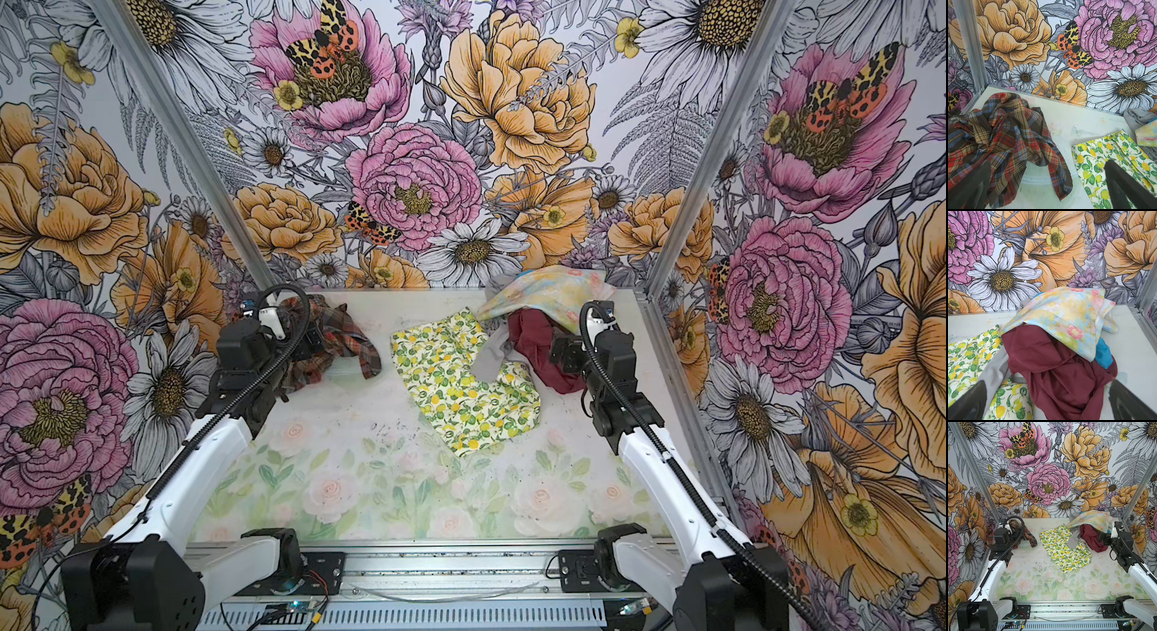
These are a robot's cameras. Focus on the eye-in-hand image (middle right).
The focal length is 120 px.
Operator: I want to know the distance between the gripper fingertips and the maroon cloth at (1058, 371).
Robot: 0.193 meters
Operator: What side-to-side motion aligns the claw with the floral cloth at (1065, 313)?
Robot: right by 0.052 meters
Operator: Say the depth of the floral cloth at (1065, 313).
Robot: 0.333 meters
